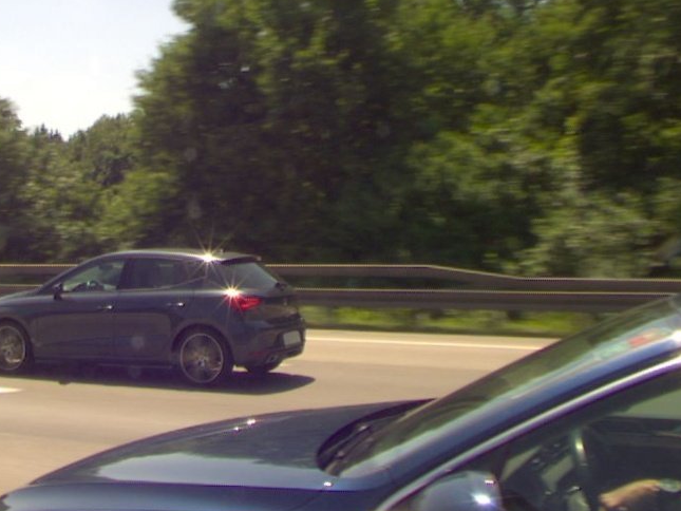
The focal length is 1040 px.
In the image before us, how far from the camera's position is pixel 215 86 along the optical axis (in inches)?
1048

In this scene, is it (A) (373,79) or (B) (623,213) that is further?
(A) (373,79)

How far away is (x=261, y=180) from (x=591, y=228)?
26.6 feet

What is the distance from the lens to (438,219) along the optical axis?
78.4 feet

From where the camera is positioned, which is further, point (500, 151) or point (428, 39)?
point (428, 39)

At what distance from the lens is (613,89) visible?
976 inches

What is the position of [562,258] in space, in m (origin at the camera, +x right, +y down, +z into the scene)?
(4.44, 0.04, 23.25)

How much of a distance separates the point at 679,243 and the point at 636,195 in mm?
2849

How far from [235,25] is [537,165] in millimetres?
7796

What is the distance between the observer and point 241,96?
26.7 m

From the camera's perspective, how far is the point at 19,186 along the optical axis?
32983 millimetres

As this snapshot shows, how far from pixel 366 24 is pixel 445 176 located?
5319 millimetres

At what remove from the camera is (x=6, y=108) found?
31.1m

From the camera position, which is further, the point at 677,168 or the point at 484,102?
the point at 484,102

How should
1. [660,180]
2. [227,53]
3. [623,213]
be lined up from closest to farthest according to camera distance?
[623,213] → [660,180] → [227,53]

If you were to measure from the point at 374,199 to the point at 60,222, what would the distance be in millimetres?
9582

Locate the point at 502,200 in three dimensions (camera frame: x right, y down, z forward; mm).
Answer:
(3387, -1167, 24101)

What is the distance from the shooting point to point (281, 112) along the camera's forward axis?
2573cm

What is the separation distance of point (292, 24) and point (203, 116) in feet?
10.7

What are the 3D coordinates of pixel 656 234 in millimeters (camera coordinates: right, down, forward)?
(6090, -399, 22671)

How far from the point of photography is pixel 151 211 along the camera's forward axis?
1095 inches

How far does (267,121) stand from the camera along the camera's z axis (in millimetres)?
25990

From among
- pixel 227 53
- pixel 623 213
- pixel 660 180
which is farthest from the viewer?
pixel 227 53
